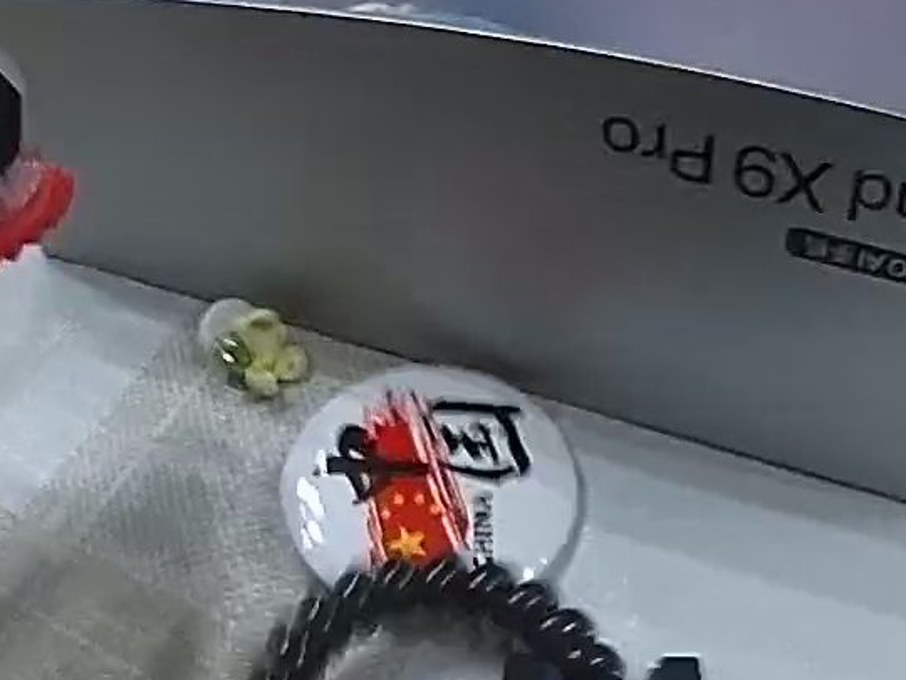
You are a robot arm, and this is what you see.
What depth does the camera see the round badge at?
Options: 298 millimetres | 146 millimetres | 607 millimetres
146 millimetres

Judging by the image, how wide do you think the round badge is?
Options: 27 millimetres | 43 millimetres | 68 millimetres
43 millimetres

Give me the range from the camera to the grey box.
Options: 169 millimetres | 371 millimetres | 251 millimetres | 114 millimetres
114 millimetres

